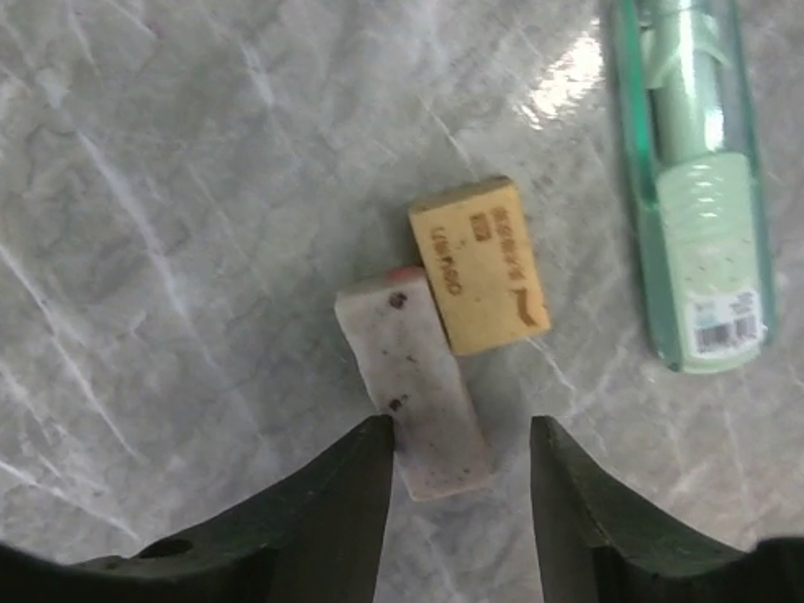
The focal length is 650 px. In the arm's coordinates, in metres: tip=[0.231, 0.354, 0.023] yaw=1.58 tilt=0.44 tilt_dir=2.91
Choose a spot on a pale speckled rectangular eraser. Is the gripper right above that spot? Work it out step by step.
Pale speckled rectangular eraser: pixel (411, 390)
Where the gripper would land: (457, 428)
Offset right in the picture ≈ -0.010 m
Offset up in the picture ≈ 0.012 m
Picture right, in the arm's axes = (cos(yaw), sin(yaw)) = (cos(1.58), sin(1.58)) = (-0.009, 1.000)
Picture up, in the arm's axes = (-sin(yaw), cos(yaw)) = (-1.000, -0.009)
Move = offset right · picture right + offset up · picture up = -0.010 · (-0.009, 1.000) + 0.012 · (-1.000, -0.009) = (-0.012, -0.010) m
Goal = tip + move = (0.231, 0.354) + (-0.012, -0.010) = (0.219, 0.344) m
Distance to move = √((-0.012)² + (-0.010)²) = 0.016 m
Lined up (within 0.02 m)? 0.016 < 0.02, so yes
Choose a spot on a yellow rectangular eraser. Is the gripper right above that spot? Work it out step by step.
Yellow rectangular eraser: pixel (478, 267)
Where the gripper would land: (457, 428)
Offset right in the picture ≈ 0.005 m
Offset up in the picture ≈ 0.040 m
Picture right, in the arm's axes = (cos(yaw), sin(yaw)) = (cos(1.58), sin(1.58)) = (-0.009, 1.000)
Picture up, in the arm's axes = (-sin(yaw), cos(yaw)) = (-1.000, -0.009)
Move = offset right · picture right + offset up · picture up = 0.005 · (-0.009, 1.000) + 0.040 · (-1.000, -0.009) = (-0.040, 0.005) m
Goal = tip + move = (0.231, 0.354) + (-0.040, 0.005) = (0.191, 0.359) m
Distance to move = √((-0.040)² + 0.005²) = 0.040 m
Lined up (within 0.02 m)? 0.040 ≥ 0.02, so no
